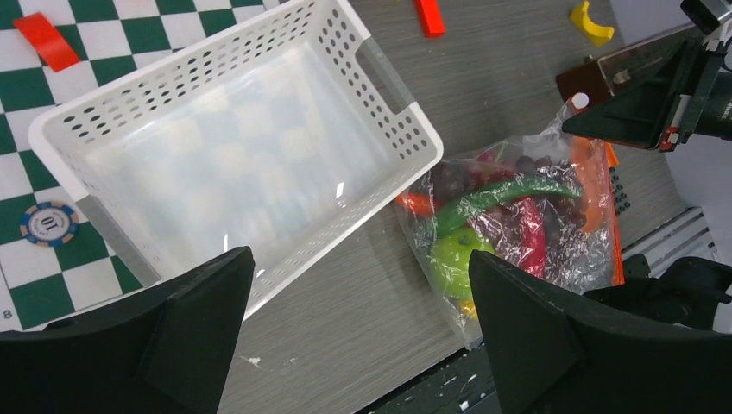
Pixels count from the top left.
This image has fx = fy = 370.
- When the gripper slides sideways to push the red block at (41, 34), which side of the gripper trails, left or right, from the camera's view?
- Right.
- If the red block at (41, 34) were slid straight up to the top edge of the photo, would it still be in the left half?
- Yes.
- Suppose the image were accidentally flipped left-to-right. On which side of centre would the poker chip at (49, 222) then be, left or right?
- Right.
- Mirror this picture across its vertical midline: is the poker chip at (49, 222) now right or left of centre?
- Right.
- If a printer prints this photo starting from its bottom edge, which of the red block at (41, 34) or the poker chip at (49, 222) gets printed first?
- The poker chip.
